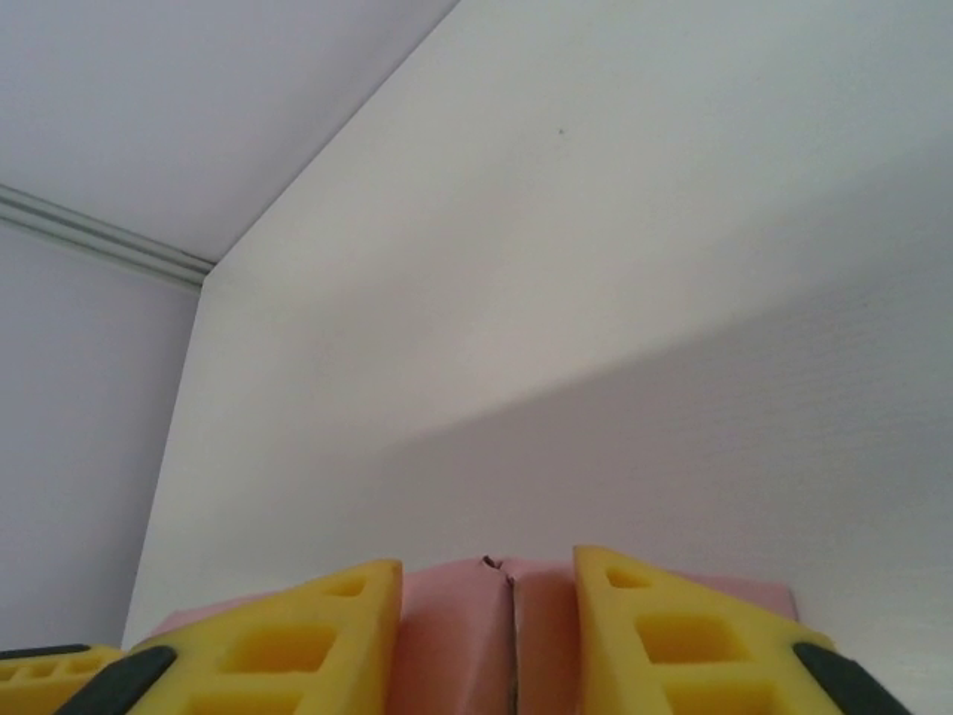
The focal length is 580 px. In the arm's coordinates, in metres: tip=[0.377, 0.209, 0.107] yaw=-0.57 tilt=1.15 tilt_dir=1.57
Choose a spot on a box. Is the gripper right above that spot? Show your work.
Box: at (447, 633)
Where the gripper would land: (485, 577)
Gap right in the picture ≈ 0.004 m
Gap up in the picture ≈ -0.008 m
Picture right, in the arm's axes = (cos(yaw), sin(yaw)) = (cos(-0.57), sin(-0.57)) = (0.842, -0.540)
Picture up, in the arm's axes = (-sin(yaw), cos(yaw)) = (0.540, 0.842)
Move = gap right · picture right + gap up · picture up = 0.004 · (0.842, -0.540) + (-0.008) · (0.540, 0.842) = (-0.001, -0.009) m
Goal = tip + move = (0.377, 0.209) + (-0.001, -0.009) = (0.376, 0.200) m
Length of the move = √((-0.001)² + (-0.009)²) = 0.009 m
Lined up (within 0.02 m)? 0.009 < 0.02, so yes
